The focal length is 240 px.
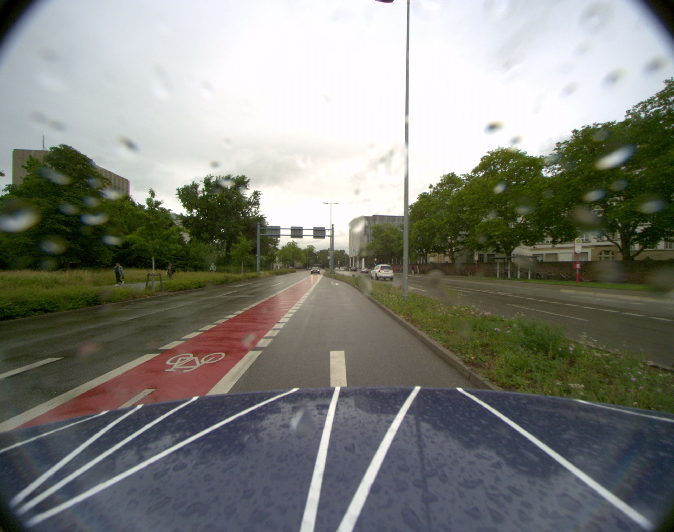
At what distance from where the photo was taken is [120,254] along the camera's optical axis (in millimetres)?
28948

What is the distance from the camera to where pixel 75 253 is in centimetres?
1942

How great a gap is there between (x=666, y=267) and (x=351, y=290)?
2907 centimetres

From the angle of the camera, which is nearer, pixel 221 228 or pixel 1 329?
pixel 1 329

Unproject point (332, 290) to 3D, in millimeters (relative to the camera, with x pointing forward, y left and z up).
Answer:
(16055, 412, -1501)

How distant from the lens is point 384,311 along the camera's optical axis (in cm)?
816

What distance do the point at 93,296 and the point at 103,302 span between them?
41cm

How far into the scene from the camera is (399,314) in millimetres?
7270

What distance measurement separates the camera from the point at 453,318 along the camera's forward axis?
5740mm

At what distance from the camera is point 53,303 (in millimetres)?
8188

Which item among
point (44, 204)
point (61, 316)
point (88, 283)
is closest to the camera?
point (61, 316)

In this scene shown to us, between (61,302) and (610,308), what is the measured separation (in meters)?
21.6

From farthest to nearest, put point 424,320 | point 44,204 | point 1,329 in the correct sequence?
point 44,204
point 1,329
point 424,320

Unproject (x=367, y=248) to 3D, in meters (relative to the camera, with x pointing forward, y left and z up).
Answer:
(75.51, -9.15, 6.41)

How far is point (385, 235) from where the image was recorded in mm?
71093

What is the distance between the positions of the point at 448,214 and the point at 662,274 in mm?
20604

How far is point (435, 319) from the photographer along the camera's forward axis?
6234 mm

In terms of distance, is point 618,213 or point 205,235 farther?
point 205,235

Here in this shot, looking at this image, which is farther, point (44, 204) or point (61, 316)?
point (44, 204)

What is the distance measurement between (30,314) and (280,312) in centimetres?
791

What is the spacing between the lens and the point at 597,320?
767 cm

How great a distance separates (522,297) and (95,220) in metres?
32.1

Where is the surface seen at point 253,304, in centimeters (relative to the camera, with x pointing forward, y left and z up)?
(1096, 392, -164)
